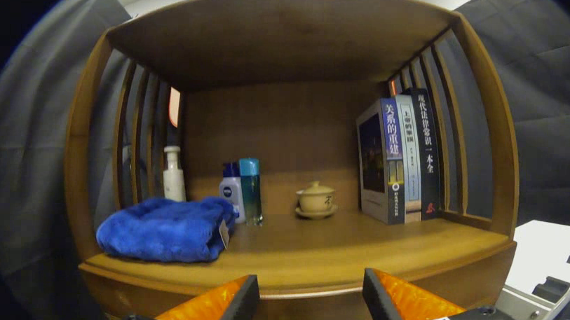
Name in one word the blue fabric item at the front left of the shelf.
Towel
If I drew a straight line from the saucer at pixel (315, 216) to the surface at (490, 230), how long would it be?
320 millimetres
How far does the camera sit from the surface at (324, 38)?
356 millimetres
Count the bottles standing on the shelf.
Three bottles
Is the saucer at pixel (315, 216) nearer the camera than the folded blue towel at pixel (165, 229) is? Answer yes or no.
no
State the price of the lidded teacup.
I can't tell the price of the lidded teacup from the photo.
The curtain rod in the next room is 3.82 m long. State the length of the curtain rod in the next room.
The curtain rod in the next room is 3.82 m long.
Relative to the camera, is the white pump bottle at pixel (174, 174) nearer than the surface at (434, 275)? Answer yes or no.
no
